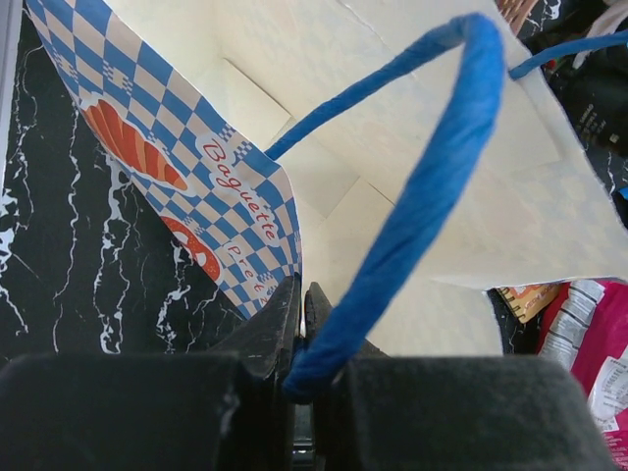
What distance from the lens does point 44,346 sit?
0.353 m

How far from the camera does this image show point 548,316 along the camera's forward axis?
41.9cm

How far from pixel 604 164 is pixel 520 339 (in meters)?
0.242

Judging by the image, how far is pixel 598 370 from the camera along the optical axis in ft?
1.277

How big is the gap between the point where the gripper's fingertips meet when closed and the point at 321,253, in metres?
0.250

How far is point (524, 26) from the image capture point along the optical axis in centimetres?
45.2

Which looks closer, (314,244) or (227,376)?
(227,376)

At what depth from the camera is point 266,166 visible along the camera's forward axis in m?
0.143

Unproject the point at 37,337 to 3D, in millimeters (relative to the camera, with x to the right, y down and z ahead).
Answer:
(-249, 92, 352)

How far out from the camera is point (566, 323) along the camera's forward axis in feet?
1.319

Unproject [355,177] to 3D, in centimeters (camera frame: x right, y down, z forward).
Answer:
(5.1, -6.4, 40.2)

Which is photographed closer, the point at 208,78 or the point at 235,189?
the point at 235,189

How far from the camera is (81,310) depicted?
0.359m

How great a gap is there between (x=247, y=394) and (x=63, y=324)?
38.8cm

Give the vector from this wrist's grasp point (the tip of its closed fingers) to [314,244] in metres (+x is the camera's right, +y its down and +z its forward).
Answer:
(0.010, -0.012, 0.248)

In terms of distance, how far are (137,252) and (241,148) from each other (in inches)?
10.55

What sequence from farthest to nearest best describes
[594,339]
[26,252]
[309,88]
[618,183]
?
[618,183], [594,339], [26,252], [309,88]

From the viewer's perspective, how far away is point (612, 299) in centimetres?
40.7

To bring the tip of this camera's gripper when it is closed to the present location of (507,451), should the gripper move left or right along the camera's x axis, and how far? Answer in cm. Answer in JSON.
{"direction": "right", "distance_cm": 1.7}

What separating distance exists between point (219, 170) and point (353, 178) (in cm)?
25.4

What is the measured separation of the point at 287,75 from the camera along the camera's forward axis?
12.96 inches

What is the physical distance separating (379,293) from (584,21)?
0.352 metres

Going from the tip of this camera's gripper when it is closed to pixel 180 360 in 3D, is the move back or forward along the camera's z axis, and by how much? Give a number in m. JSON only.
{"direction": "back", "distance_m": 0.116}

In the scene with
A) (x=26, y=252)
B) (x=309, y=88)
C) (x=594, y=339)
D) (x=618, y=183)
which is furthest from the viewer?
(x=618, y=183)

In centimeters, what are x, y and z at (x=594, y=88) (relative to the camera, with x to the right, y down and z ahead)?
(19.7, -10.2, 26.0)

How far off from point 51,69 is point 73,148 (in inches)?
3.03
